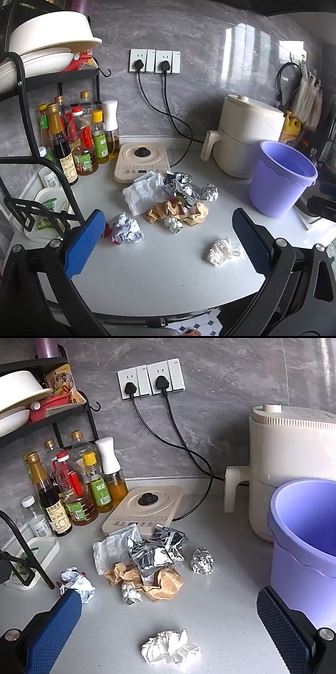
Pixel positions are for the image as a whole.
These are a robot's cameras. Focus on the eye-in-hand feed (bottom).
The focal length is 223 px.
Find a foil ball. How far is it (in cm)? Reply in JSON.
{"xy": [201, 561], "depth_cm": 38.1}
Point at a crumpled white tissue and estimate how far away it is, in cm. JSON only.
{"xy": [170, 650], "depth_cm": 27.8}
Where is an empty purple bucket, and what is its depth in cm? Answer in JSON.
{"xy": [331, 544], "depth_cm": 32.1}
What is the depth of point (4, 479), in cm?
48.5
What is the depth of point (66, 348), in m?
0.462
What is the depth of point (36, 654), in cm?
5.9
